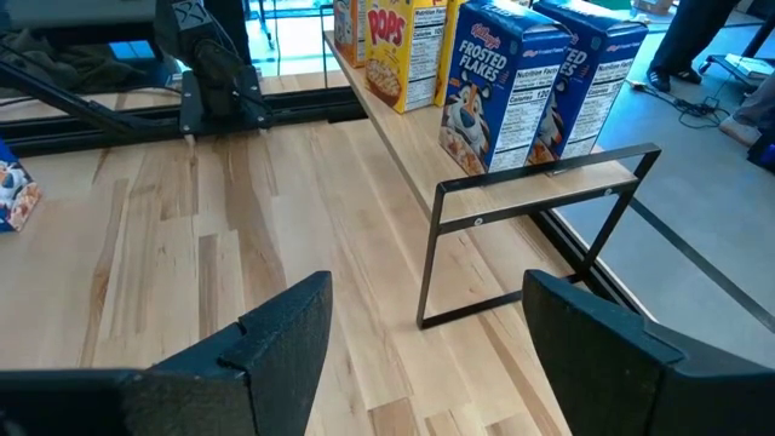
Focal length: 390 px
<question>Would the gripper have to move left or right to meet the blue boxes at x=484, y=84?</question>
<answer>right</answer>
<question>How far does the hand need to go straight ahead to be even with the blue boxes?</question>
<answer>21 cm</answer>
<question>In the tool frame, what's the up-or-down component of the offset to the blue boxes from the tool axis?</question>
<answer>5 cm up</answer>
